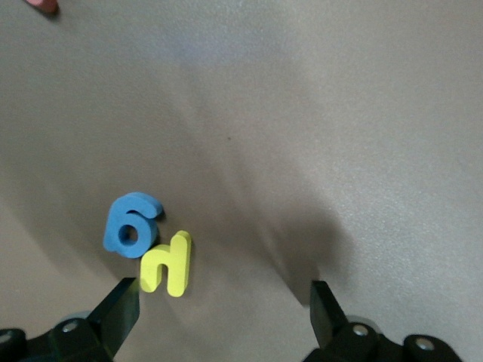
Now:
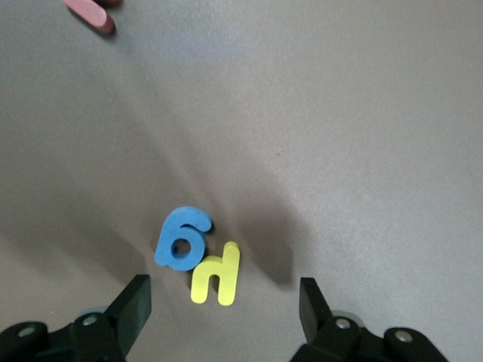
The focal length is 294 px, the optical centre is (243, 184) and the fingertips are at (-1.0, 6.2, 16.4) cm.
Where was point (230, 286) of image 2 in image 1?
[179, 277]
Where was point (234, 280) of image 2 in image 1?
[183, 271]
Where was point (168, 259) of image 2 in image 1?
[116, 245]
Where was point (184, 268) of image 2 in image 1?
[132, 256]
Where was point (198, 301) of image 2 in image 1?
[148, 290]
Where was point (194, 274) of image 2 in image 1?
[142, 262]
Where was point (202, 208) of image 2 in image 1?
[152, 194]
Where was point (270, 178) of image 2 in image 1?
[225, 168]
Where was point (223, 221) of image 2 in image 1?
[175, 208]
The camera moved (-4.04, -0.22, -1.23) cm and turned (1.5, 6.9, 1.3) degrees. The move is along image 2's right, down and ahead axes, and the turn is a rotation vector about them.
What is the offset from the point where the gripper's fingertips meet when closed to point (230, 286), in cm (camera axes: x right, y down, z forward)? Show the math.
Match in image 1: (179, 277)
Lens distortion: small
Corrected for the turn = (179, 277) rotated by (-1.5, -6.9, -1.3) degrees = (142, 291)
Parallax in x = 142 - 230 = -88 px
Pixels from centre = 142 - 243 = -101 px
Depth = (focal length * move right - pixels from centre * move ahead) / parallax = (294 * (-4.04) - (-101) * (-1.23)) / (-88) = (-1187.76 - 124.23) / (-88) = -1311.99 / (-88) = 14.9 cm
Right of the camera = (x - centre x) * depth / focal length = (230 - 243) * 14.9 / 294 = -0.7 cm
Down from the camera = (y - centre y) * depth / focal length = (286 - 184) * 14.9 / 294 = 5.2 cm
Offset = (right, down, depth) - fingertips = (-0.7, 5.2, 14.9) - (-1.0, 6.2, 16.4) = (0.3, -1.0, -1.5) cm
Between the fingers? maybe
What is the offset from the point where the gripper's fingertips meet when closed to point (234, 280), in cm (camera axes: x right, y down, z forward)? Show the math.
Match in image 1: (183, 271)
Lens distortion: small
Corrected for the turn = (183, 271) rotated by (-1.5, -6.9, -1.3) degrees = (147, 284)
Parallax in x = 147 - 234 = -87 px
Pixels from centre = 147 - 243 = -96 px
Depth = (focal length * move right - pixels from centre * move ahead) / parallax = (294 * (-4.04) - (-96) * (-1.23)) / (-87) = (-1187.76 - 118.08) / (-87) = -1305.84 / (-87) = 15.0 cm
Right of the camera = (x - centre x) * depth / focal length = (234 - 243) * 15.0 / 294 = -0.5 cm
Down from the camera = (y - centre y) * depth / focal length = (280 - 184) * 15.0 / 294 = 4.9 cm
Offset = (right, down, depth) - fingertips = (-0.5, 4.9, 15.0) - (-1.0, 6.2, 16.4) = (0.5, -1.3, -1.4) cm
Between the fingers? maybe
